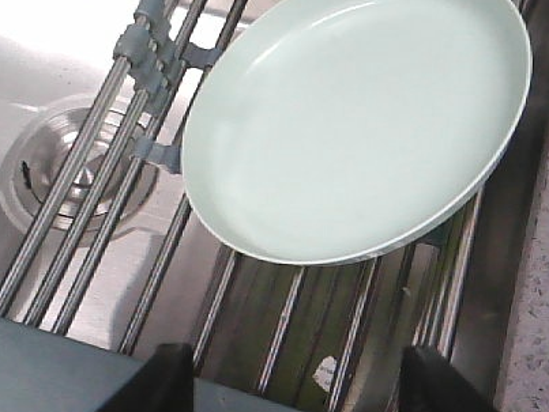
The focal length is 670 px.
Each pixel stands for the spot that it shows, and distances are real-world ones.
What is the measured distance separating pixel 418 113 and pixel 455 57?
34 mm

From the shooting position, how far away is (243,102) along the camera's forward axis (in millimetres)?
391

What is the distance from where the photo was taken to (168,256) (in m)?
0.369

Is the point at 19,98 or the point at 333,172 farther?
the point at 19,98

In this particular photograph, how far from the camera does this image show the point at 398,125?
13.39 inches

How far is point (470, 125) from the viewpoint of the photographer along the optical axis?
31.2 cm

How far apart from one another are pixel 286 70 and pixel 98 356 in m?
0.209

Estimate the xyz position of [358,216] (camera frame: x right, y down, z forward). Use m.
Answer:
(0.041, 0.005, 0.321)

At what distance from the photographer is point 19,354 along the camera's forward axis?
0.254 meters

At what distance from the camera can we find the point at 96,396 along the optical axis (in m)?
0.244

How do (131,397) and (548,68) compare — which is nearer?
(131,397)

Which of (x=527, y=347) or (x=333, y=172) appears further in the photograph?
(x=333, y=172)

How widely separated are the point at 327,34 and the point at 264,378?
19.8 cm

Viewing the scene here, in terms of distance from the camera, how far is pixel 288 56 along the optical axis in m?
0.396

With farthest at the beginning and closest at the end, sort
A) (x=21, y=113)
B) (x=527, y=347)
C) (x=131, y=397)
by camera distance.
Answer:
(x=21, y=113), (x=527, y=347), (x=131, y=397)

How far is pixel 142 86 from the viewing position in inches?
14.43

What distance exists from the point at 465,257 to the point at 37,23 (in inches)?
16.94

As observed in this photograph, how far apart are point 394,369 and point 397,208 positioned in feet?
0.253

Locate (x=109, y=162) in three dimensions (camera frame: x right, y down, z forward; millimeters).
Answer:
(-85, -23, 354)

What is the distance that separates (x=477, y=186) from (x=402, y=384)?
183 mm

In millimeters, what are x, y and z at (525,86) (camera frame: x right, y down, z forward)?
(108, -51, 287)

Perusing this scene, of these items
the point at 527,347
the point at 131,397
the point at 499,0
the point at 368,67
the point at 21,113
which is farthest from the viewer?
the point at 21,113

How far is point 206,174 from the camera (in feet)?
1.200
